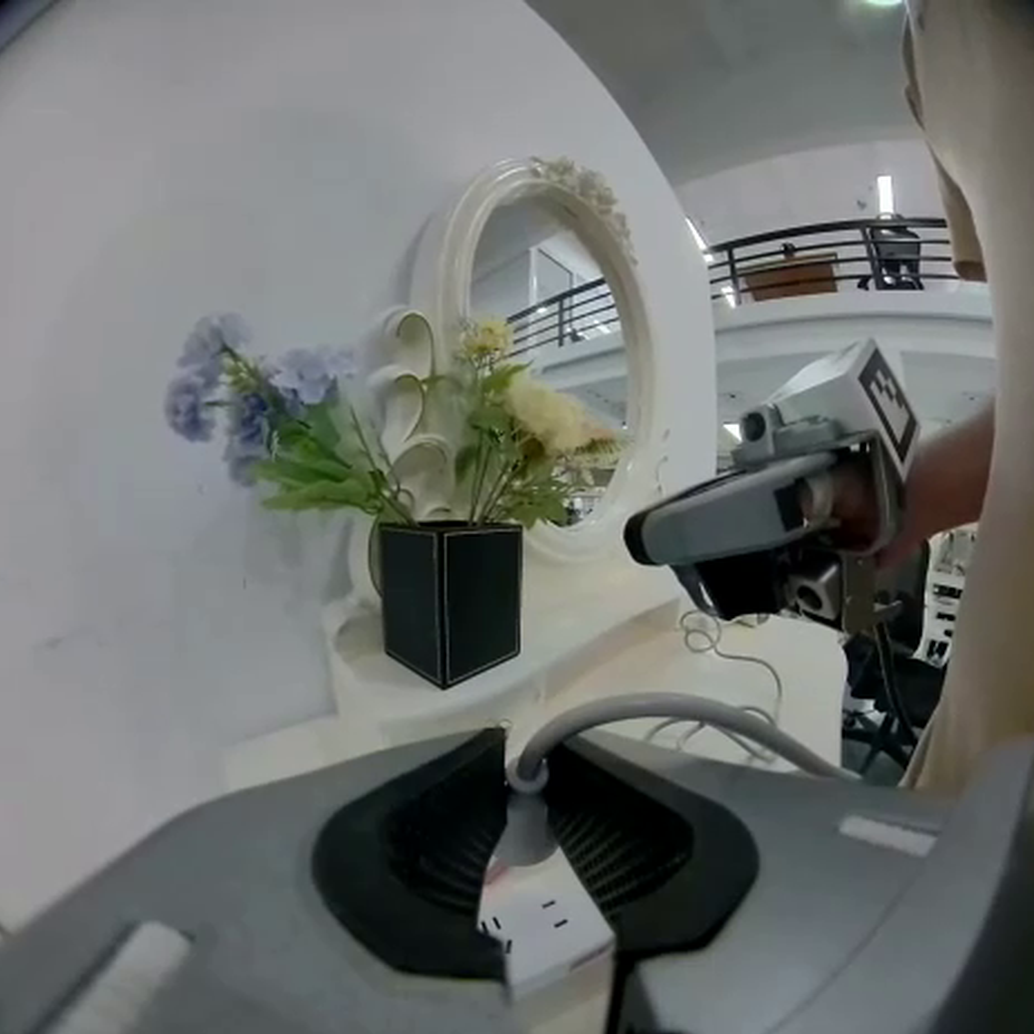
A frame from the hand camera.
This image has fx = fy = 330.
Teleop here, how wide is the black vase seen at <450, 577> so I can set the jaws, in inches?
The black vase seen at <450, 577>: about 4.5 in.
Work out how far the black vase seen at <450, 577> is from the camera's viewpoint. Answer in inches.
9.0 in or so.
